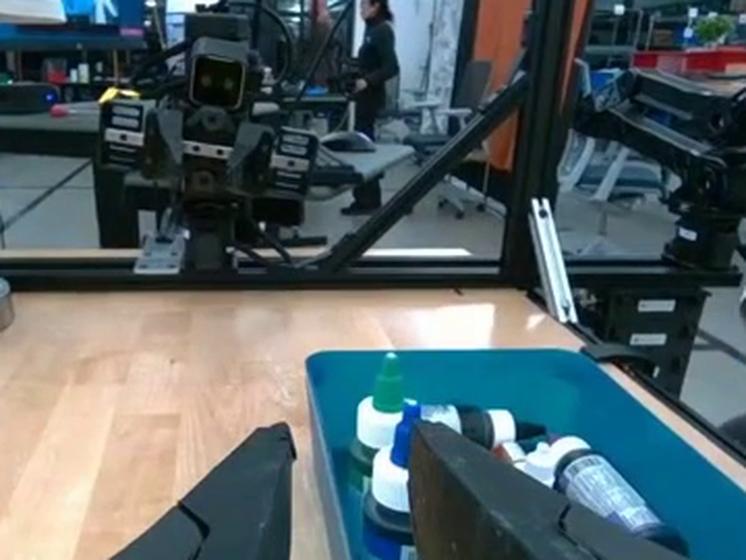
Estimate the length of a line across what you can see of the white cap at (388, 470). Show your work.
Physical span ≈ 2.4 cm
Edges: (387, 446), (391, 509)
Span in pixels = √((391 − 387)² + (509 − 446)²) = 63 px
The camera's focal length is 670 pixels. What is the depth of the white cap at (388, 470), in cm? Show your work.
Depth = focal length × physical span ÷ span in pixels = 670 × 2.4 ÷ 63 = 25.5 cm
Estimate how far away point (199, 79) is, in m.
0.57
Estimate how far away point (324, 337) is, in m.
0.64
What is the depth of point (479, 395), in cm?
45.7
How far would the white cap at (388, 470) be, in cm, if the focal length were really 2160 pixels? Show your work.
Depth = focal length × physical span ÷ span in pixels = 2160 × 2.4 ÷ 63 = 82.3 cm
